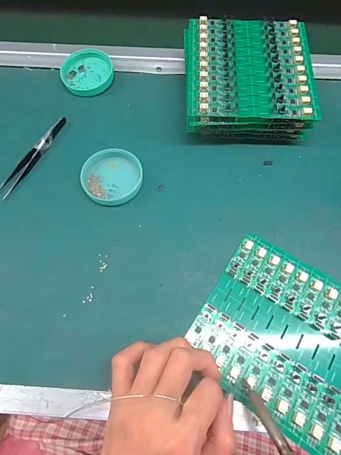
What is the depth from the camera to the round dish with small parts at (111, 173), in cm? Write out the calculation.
Opposite edges: (79, 177), (143, 177)
Physical size across the view ≈ 6.9 cm
Size in pixels = 143 − 79 = 64 px
Focal length ≈ 290 px
Distance = focal length × physical size / size in pixels = 290 × 6.9 / 64 = 31.3 cm
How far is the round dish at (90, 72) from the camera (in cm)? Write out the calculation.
Opposite edges: (59, 72), (114, 72)
Physical size across the view ≈ 7.1 cm
Size in pixels = 114 − 59 = 55 px
Distance = focal length × physical size / size in pixels = 290 × 7.1 / 55 = 37.4 cm
